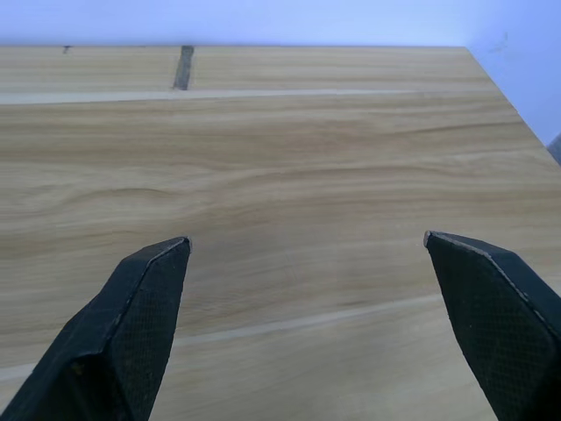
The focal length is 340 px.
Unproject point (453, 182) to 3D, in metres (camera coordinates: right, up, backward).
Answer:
(0.098, 0.016, -0.194)

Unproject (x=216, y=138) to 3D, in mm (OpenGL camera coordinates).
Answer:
(-34, 39, -180)

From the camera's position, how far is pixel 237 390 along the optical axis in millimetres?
117

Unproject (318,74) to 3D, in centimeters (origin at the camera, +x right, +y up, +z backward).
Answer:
(2.5, 9.2, -22.7)

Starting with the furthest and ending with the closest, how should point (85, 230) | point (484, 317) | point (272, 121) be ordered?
point (272, 121), point (85, 230), point (484, 317)

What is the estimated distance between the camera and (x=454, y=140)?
0.704ft

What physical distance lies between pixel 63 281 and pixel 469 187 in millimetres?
205

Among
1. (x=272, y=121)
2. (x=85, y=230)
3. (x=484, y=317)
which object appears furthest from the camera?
(x=272, y=121)

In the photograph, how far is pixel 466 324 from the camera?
0.08 metres

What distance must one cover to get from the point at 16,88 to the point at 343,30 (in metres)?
0.21

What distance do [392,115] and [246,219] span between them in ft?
0.41

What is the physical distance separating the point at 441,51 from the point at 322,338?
24.9cm

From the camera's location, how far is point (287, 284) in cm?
14.1

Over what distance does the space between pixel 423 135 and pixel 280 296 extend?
0.14 meters

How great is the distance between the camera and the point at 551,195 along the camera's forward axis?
20.4cm

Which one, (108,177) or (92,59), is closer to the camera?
(108,177)

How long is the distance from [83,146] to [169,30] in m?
0.11

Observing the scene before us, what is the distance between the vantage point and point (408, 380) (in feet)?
0.41

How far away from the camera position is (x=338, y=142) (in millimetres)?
195

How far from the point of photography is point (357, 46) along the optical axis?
255 millimetres

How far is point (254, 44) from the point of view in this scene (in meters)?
0.24

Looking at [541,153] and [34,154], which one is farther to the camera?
[541,153]

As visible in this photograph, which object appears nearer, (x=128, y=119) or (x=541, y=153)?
(x=128, y=119)
